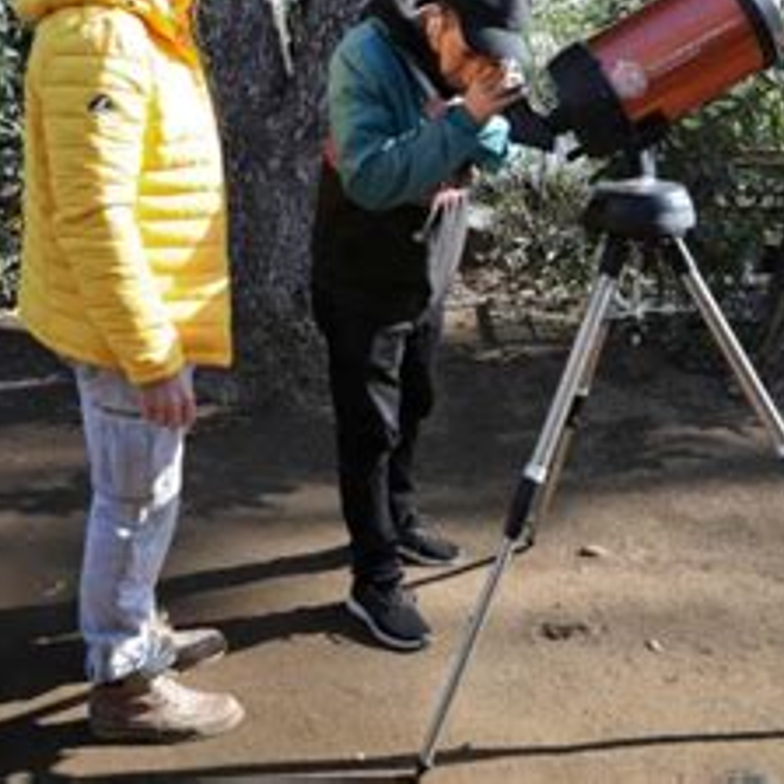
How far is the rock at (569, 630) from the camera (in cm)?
360.7
